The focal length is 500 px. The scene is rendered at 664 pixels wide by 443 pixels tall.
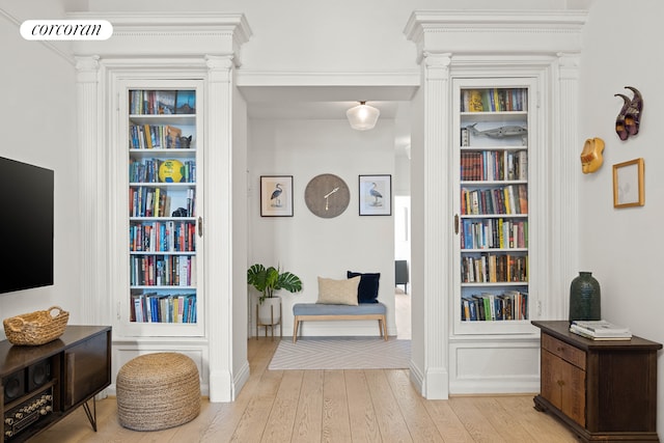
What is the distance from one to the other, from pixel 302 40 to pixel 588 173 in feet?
7.47

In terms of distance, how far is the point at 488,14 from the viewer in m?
3.50

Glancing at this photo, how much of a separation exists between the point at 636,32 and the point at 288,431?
3115 millimetres

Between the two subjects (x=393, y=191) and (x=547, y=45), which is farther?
(x=393, y=191)

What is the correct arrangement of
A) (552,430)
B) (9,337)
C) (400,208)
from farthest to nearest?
(400,208) → (552,430) → (9,337)

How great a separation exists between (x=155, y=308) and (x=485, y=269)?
2.49 meters

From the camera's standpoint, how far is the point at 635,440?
105 inches

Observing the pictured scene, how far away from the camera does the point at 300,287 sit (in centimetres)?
586

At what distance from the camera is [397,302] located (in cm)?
902

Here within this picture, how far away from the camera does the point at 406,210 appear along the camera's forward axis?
10859 millimetres

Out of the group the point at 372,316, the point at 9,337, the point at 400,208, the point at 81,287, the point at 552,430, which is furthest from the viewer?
the point at 400,208

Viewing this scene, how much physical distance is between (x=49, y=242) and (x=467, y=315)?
2.85 meters

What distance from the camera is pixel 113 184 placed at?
143 inches

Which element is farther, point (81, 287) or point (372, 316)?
point (372, 316)

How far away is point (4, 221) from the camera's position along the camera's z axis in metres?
2.54

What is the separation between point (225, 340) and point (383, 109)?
3.22 metres

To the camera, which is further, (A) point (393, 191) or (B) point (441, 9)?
(A) point (393, 191)

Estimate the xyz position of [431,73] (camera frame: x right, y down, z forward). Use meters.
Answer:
(0.71, -1.07, 3.56)

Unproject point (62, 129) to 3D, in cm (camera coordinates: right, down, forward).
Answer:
(-183, -63, 337)

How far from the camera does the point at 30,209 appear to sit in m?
2.77

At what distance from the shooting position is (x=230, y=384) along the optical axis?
11.6 feet

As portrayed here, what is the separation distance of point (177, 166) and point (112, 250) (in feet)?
2.54

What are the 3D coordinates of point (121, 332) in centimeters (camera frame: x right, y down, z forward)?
(-154, 81, 363)
